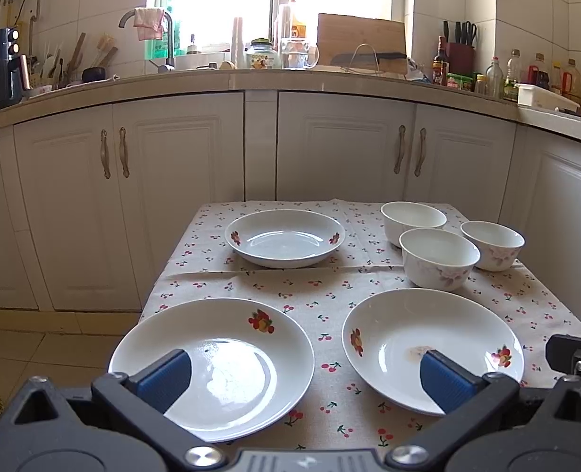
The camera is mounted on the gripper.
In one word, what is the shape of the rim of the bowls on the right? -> Round
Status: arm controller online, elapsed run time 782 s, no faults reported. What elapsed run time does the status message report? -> 782 s
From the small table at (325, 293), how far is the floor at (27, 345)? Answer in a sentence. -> My estimate is 127.1 centimeters.
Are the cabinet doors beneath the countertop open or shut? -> They are shut.
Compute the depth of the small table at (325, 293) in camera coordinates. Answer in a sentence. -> The small table at (325, 293) sits about 43.5 centimeters away.
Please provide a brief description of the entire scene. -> The photo shows a kitchen in which white plates and bowls with floral decoration are arranged on a cloth with a small floral print. Behind them are pale cabinets beneath a curved countertop that holds bottles, utensils, a cutting board and a tap. Parts of a gripper with blue pads are visible at the bottom edge.
